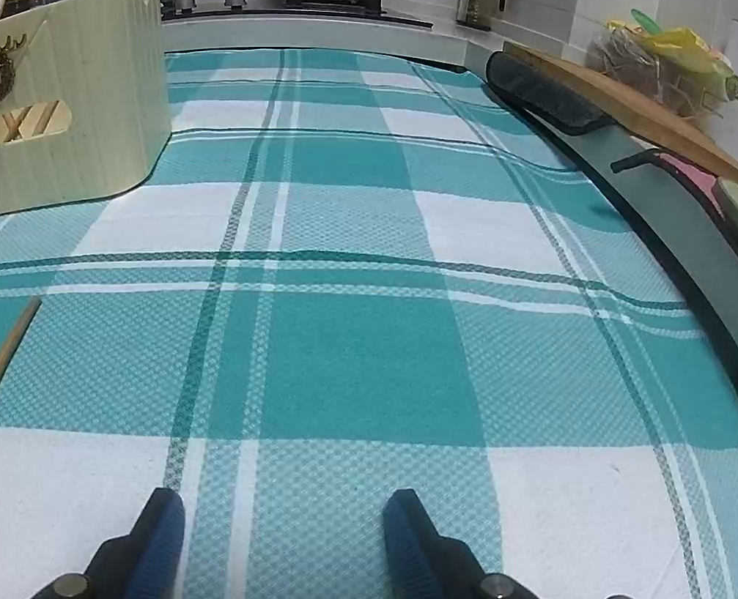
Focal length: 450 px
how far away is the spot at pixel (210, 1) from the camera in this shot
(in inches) It's roughly 37.5 inches from the lens.
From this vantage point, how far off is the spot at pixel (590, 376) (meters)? Around 0.172 meters.
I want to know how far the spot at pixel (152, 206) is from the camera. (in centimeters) Roughly 22.6 centimeters.
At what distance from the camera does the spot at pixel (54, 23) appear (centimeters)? I'd say 15.6 centimeters.
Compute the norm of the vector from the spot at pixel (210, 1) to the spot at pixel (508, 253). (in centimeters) Best guess: 115.2 centimeters.
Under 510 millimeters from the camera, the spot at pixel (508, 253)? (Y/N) Y
